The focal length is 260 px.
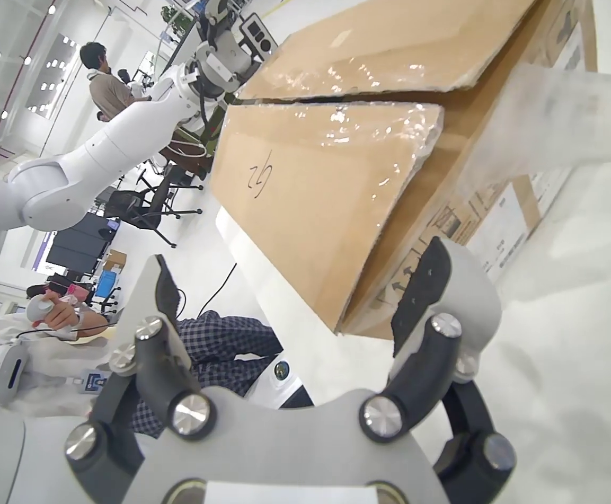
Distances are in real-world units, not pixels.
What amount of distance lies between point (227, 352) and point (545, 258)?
2.678ft

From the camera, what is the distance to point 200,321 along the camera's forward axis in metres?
0.83

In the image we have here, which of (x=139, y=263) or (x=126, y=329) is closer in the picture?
(x=126, y=329)

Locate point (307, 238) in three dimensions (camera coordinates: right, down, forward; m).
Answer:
(0.000, -0.009, 0.164)

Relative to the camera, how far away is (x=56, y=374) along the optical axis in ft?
2.23

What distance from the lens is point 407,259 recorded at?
126 mm

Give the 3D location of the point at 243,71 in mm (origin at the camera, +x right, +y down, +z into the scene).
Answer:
(-91, -263, 345)

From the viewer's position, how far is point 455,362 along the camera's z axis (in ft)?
0.22

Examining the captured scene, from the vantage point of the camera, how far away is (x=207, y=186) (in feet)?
8.28

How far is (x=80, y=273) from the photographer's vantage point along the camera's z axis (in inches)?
154.72

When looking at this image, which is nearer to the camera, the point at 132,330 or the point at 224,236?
the point at 132,330

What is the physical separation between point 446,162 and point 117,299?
169.37 inches

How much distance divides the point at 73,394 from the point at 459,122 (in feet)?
3.48

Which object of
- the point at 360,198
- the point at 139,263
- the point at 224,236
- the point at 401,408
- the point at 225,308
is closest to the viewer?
the point at 401,408

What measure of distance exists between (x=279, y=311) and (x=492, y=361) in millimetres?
296

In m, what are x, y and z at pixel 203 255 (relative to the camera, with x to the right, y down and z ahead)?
(-0.860, 0.026, 2.080)

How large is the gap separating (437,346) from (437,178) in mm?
80

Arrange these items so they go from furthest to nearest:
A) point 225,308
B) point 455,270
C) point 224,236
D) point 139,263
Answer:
point 139,263
point 225,308
point 224,236
point 455,270

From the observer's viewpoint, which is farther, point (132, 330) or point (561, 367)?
point (561, 367)

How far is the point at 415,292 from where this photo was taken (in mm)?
92

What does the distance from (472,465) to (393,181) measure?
0.10 meters

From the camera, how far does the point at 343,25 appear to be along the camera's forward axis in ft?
0.70

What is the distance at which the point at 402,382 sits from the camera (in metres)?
0.07
